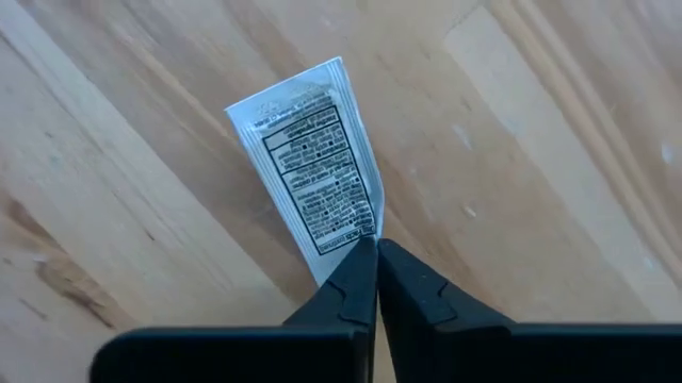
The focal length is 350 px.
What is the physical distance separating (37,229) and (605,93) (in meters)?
0.202

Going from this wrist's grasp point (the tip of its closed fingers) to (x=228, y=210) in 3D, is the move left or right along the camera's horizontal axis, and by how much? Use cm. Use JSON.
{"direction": "left", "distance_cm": 5.1}

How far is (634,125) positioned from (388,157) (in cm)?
8.7

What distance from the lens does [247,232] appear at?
0.120 m

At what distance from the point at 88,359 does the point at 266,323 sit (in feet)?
0.216

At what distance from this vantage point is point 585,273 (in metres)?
0.126

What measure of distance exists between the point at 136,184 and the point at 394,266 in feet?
0.302

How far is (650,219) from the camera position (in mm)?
124

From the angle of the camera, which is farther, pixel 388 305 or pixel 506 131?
pixel 506 131

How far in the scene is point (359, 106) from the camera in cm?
11.6

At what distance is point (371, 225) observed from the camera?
10.8 cm

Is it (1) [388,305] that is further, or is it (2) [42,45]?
(2) [42,45]

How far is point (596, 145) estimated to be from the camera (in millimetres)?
120

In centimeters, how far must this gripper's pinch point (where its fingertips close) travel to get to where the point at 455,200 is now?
3.4

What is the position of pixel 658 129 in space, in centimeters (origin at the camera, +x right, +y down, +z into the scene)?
(10.9, -2.2, 12.1)

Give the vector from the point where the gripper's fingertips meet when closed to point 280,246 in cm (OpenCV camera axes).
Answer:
(-3.4, 0.0, 1.2)

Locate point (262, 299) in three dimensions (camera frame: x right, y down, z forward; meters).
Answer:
(-0.030, 0.038, 0.123)

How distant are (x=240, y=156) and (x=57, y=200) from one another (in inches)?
2.56

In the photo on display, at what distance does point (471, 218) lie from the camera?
0.122 meters

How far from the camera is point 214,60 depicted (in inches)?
4.47

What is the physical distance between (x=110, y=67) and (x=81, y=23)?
16 mm

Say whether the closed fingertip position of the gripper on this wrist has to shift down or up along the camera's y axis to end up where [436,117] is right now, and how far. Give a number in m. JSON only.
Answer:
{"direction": "up", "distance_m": 0.044}

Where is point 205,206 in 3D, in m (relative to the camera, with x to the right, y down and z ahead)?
(-0.049, 0.005, 0.119)

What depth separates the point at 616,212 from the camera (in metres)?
0.123
